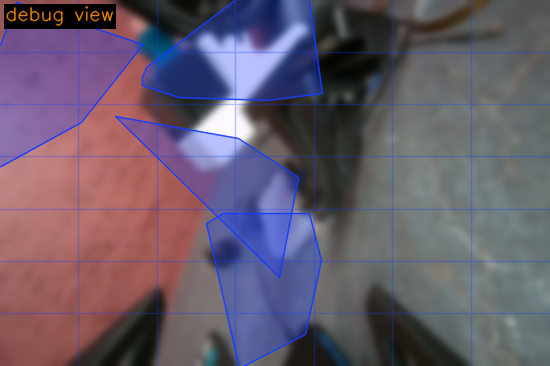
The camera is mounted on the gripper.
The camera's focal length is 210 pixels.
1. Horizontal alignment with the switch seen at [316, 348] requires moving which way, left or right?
right
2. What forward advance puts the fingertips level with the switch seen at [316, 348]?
~41 millimeters
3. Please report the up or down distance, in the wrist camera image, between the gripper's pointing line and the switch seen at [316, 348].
121 millimeters down
